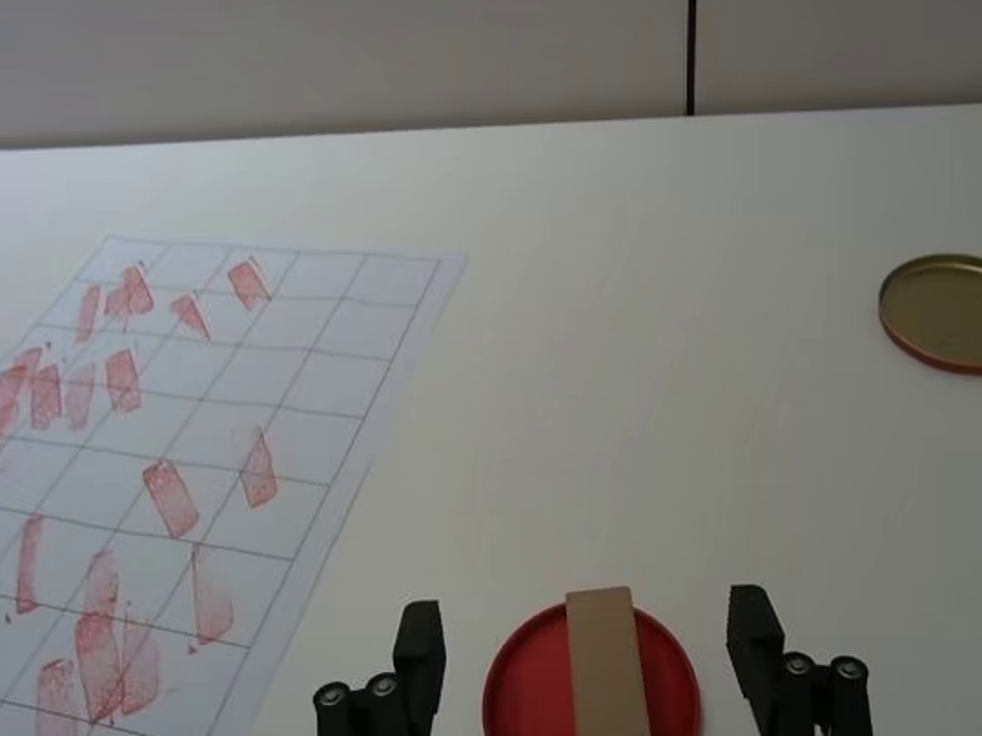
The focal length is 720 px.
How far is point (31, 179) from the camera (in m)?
0.425
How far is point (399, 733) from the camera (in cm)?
14.2
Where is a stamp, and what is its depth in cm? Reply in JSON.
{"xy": [605, 680], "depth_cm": 18.1}
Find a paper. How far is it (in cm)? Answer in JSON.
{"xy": [314, 343], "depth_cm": 31.9}
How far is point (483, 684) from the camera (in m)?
0.223
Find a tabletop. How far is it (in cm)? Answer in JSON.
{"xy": [715, 359], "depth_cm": 28.9}
